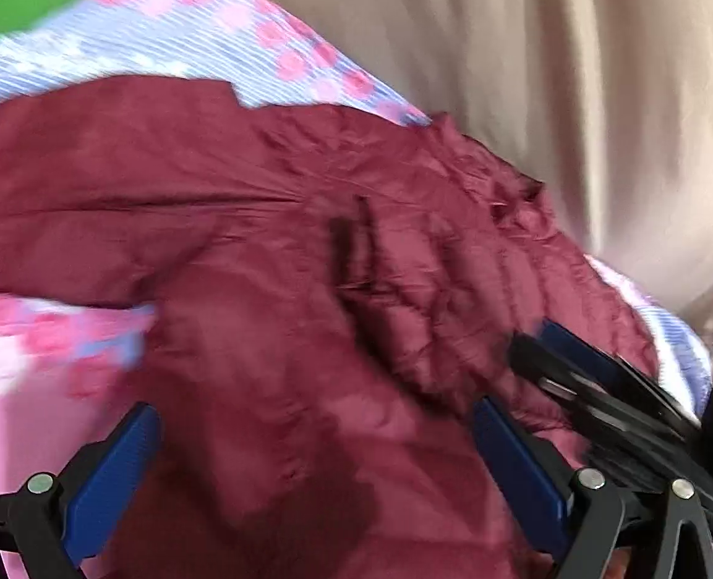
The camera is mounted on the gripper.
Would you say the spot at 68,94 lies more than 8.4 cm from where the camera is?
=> yes
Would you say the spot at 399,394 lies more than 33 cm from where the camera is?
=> no
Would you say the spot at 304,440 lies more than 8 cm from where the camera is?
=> yes
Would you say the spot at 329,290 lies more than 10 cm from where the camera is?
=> yes
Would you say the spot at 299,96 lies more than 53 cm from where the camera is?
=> no
